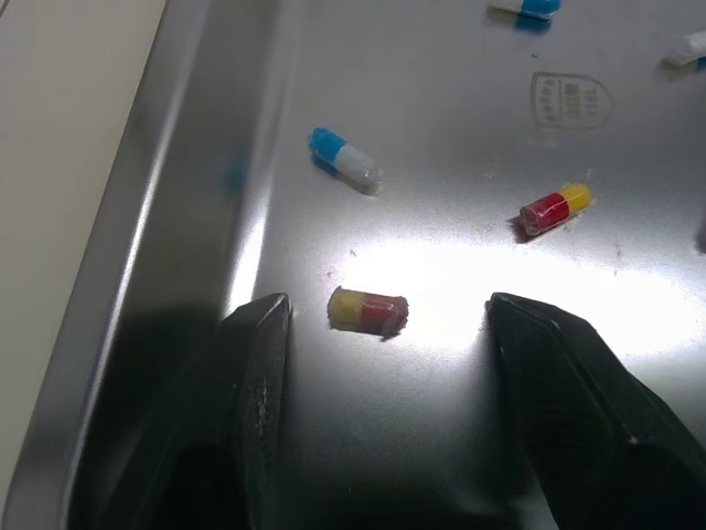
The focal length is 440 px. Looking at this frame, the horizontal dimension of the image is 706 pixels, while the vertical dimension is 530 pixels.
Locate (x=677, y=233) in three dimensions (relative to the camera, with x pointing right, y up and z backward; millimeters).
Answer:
(83, 8, -111)

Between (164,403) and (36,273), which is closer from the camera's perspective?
(164,403)

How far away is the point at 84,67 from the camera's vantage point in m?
0.145

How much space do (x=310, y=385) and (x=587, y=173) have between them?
93 mm

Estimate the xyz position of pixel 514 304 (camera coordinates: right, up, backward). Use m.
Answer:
(0.036, -0.009, -0.099)

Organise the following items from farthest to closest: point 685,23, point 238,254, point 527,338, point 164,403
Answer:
point 685,23 → point 238,254 → point 527,338 → point 164,403

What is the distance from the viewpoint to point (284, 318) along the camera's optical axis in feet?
0.340

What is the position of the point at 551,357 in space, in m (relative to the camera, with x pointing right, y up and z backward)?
(0.035, -0.017, -0.079)

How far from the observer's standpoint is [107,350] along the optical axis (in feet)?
0.242

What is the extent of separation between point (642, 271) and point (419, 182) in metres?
0.061

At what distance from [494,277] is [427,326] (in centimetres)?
2.1

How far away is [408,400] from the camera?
9.9cm

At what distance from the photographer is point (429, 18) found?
141 mm

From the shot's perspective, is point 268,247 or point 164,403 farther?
point 268,247

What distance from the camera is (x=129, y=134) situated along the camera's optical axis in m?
0.096

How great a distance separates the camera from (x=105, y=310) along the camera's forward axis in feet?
0.249

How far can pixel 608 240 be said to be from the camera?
11.1 cm

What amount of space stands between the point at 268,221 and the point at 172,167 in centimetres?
2.9

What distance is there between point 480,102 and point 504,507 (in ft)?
0.350

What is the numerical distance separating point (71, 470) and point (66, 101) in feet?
0.406

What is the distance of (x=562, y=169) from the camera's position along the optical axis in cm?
11.9

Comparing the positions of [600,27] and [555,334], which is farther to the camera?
[600,27]

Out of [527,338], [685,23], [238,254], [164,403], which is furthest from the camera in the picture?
[685,23]
